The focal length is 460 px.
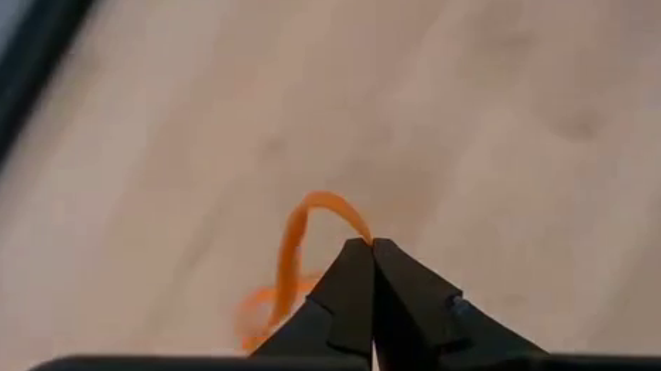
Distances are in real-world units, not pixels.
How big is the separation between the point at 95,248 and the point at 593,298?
25.3 cm

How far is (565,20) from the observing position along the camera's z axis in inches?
8.70

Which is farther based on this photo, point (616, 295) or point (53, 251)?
point (53, 251)

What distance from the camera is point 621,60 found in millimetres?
218

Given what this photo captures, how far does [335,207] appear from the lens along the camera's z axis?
9.05 inches

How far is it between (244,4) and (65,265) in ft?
0.555

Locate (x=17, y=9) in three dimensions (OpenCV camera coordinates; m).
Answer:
(-0.173, -0.098, 0.252)

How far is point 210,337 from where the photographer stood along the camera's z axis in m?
0.237

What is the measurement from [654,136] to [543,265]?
0.080 metres

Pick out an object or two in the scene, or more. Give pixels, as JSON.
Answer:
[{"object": "orange rubber band", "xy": [294, 244]}]

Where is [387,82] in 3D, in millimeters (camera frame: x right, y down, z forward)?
(28, -51, 229)

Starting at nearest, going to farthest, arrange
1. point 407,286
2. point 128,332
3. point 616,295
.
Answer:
point 407,286 < point 616,295 < point 128,332

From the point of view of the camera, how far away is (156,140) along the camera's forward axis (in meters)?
0.242

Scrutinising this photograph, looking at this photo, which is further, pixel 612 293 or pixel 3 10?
pixel 3 10

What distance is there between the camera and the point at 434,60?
0.227 meters

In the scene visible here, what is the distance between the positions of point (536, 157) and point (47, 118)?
0.256 meters

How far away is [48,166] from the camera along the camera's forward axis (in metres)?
0.248

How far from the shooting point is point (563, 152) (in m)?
0.220
